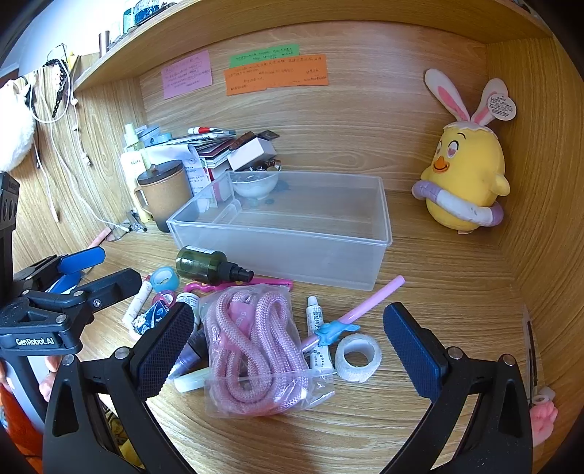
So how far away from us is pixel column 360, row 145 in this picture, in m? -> 0.388
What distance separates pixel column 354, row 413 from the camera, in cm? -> 13.7
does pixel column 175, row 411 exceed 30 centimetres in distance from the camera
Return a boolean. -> false
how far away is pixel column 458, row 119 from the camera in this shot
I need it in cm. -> 26.0
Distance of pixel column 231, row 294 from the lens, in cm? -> 19.4
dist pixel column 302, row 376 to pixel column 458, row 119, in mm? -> 435
